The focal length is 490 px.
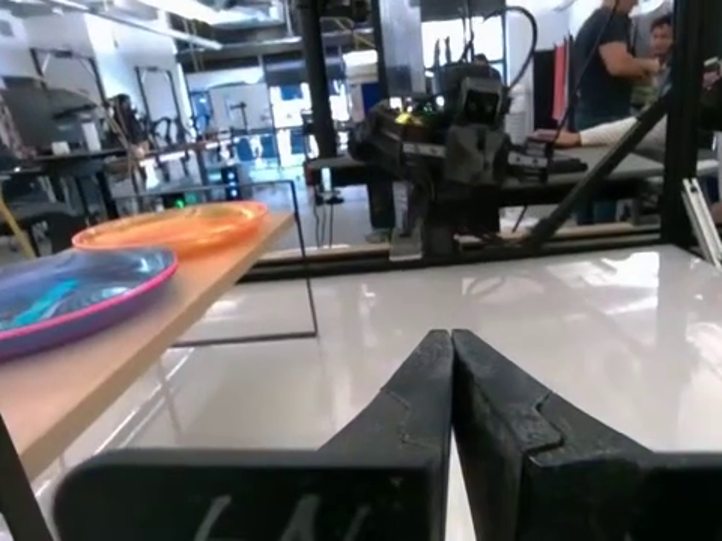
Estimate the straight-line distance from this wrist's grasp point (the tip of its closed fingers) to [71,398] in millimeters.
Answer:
182

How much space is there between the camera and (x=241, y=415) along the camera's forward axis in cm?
45.1

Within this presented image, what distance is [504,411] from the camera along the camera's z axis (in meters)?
0.067

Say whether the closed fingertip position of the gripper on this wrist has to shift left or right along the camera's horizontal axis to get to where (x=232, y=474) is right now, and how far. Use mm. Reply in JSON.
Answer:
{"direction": "left", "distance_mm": 29}

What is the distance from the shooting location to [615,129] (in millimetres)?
1413

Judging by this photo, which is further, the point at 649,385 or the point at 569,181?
the point at 569,181

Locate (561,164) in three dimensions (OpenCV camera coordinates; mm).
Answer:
(446, -235, 1043)

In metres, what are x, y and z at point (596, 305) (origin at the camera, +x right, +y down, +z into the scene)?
(0.281, 0.042, 0.555)

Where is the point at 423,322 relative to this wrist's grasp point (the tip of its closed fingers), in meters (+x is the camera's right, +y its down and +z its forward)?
(0.056, 0.042, 0.472)

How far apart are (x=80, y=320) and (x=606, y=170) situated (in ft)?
2.273

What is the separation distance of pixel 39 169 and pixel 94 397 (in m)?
4.426

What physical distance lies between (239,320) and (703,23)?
28.63 inches

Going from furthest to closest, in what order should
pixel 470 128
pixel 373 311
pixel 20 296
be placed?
pixel 373 311 > pixel 470 128 > pixel 20 296

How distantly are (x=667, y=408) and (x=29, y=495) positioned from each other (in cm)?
40.6

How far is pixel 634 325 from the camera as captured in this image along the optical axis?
49.5cm

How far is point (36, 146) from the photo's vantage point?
3.936 meters

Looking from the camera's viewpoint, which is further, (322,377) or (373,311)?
(373,311)

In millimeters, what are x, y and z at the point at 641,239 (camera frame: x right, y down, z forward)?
(443, -49, 728)

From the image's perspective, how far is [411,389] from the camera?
75 mm

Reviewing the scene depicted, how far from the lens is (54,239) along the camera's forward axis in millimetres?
3361

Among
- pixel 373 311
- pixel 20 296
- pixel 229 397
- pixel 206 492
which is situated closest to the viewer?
pixel 206 492

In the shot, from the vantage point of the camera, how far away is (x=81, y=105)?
13.655 ft

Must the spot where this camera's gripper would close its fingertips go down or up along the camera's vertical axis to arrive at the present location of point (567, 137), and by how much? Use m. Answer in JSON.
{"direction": "up", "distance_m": 0.436}

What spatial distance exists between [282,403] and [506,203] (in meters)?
0.780

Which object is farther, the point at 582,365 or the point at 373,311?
the point at 373,311

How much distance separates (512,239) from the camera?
30.93 inches

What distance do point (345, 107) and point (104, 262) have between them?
3.305 ft
